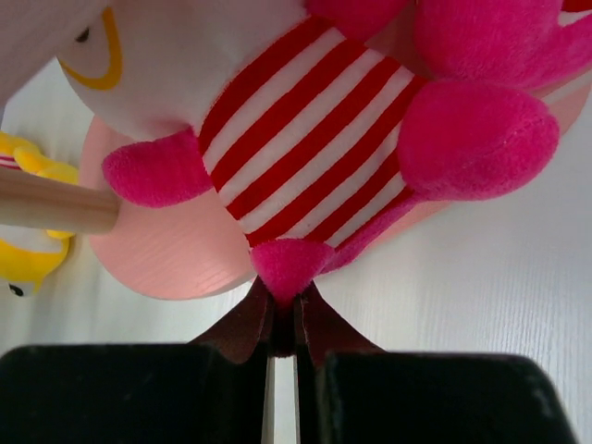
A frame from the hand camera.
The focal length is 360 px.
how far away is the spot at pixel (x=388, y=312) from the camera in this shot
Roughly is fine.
35 cm

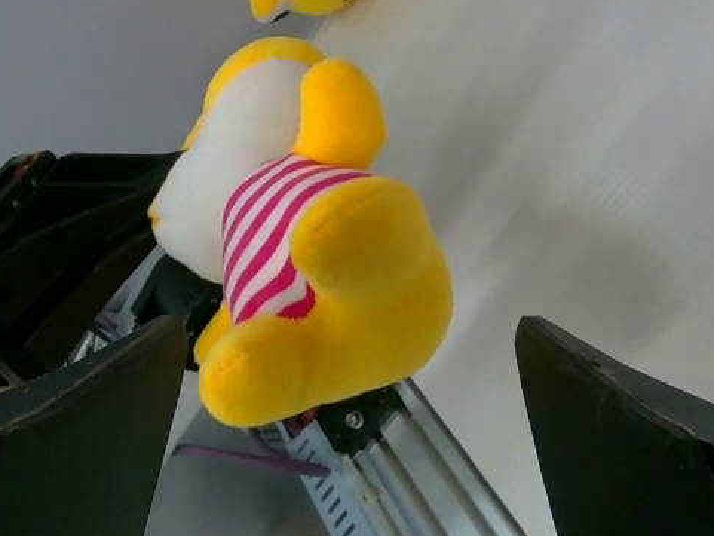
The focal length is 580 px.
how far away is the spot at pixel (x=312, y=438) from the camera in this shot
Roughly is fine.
47 cm

